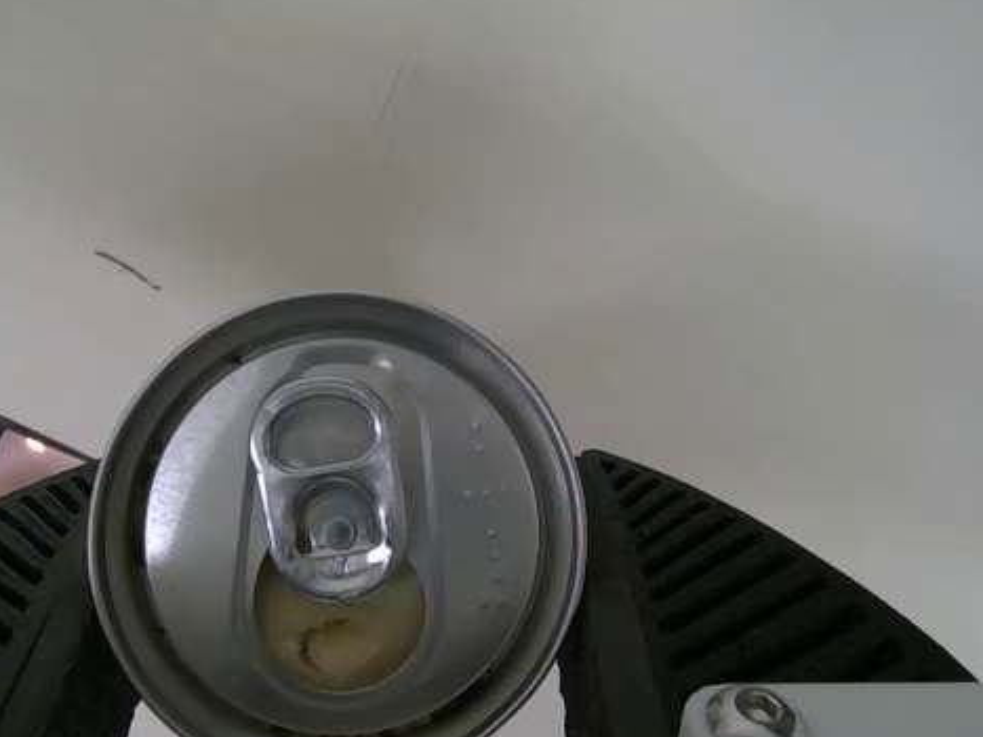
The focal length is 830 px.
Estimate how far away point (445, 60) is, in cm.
25.8
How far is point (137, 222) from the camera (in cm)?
24.9
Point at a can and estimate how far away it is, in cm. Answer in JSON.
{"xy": [339, 508], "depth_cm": 8.8}
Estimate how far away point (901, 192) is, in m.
0.259
